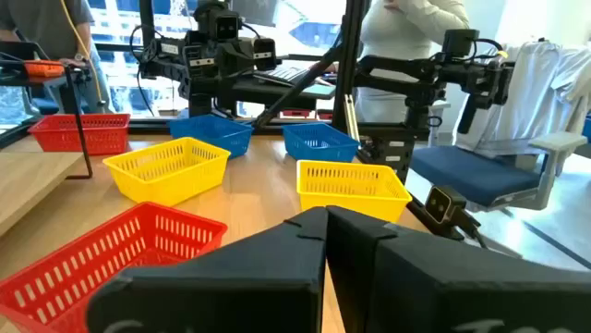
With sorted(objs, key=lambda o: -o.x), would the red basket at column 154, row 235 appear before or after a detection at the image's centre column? After
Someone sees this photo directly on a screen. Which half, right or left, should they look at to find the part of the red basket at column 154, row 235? Left
